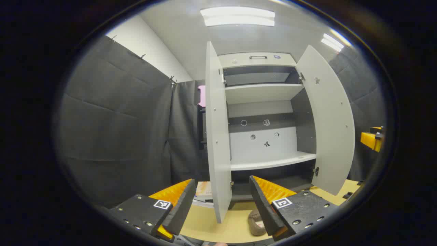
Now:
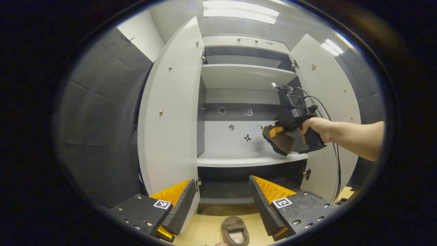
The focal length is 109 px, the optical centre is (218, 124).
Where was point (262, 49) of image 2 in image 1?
[272, 65]
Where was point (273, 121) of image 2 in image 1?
[288, 128]
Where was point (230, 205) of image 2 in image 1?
hidden
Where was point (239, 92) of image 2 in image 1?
[255, 104]
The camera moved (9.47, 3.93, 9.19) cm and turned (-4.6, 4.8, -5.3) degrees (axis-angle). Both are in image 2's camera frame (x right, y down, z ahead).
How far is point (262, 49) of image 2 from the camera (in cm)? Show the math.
In image 1: (272, 65)
Lens distortion: too large to triangulate
Depth ~ 42.3 cm
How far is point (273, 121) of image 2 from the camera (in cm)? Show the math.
In image 1: (288, 128)
Lens distortion: too large to triangulate
Depth ~ 65.0 cm
